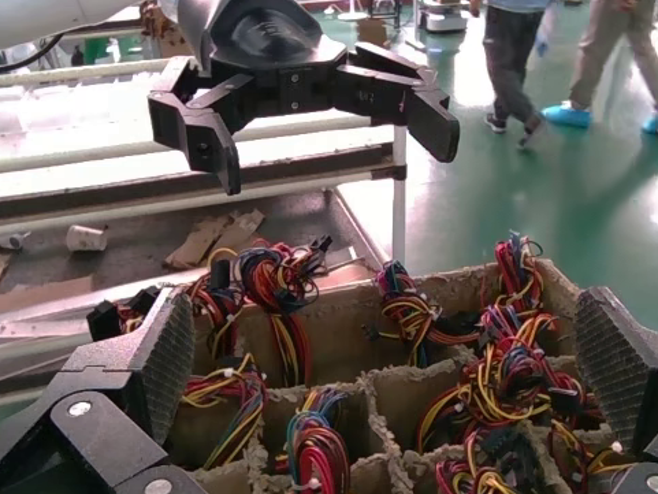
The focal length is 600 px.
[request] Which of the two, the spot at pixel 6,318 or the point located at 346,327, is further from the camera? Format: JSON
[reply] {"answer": "spot at pixel 6,318"}
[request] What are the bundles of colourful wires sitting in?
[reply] A divided cardboard box
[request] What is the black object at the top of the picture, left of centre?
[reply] It is a black robotic gripper with its fingers open.
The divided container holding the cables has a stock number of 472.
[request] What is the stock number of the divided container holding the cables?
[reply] 472
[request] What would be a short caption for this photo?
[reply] Robot grippers above sorted wire bundles on a factory floor
